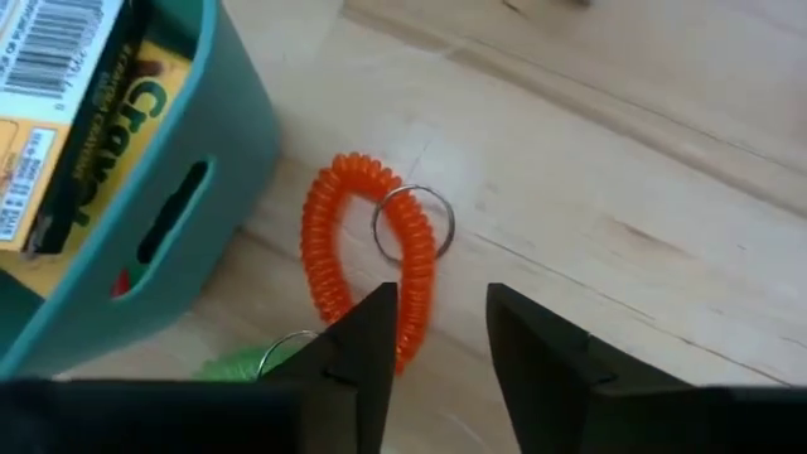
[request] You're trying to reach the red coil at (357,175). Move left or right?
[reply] left
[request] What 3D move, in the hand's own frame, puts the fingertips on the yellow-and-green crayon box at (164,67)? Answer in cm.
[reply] left 7.5, up 5.8 and forward 2.3
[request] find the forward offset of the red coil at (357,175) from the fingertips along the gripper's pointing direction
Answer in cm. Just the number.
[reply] 2.6
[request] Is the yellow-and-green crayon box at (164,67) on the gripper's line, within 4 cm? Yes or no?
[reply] no
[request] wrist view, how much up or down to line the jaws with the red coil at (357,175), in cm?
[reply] up 2.8
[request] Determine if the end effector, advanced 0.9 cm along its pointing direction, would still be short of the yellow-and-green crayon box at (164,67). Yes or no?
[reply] yes
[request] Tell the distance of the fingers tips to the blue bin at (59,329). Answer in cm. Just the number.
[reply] 8.0
